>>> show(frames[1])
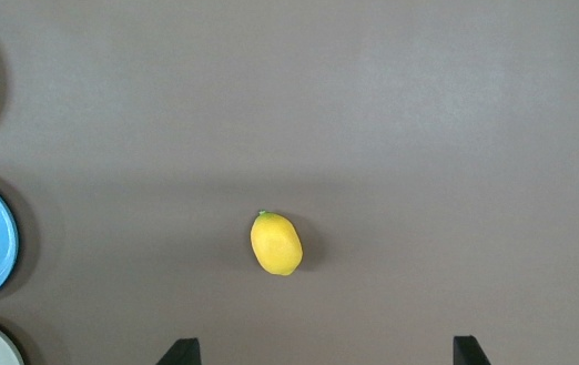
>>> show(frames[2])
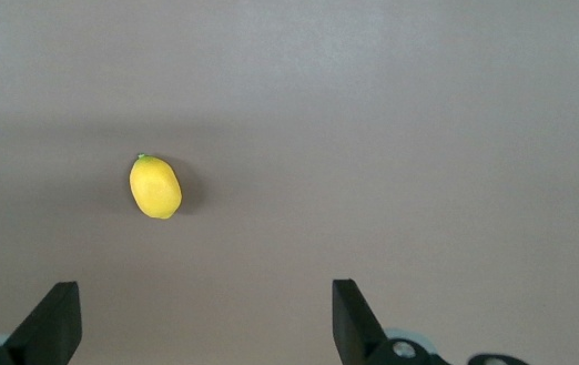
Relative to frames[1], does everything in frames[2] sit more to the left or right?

left

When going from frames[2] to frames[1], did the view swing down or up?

up

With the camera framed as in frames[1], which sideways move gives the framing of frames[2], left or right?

right

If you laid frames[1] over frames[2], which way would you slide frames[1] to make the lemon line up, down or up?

up

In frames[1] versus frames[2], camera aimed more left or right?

left

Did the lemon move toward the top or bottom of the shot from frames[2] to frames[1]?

bottom

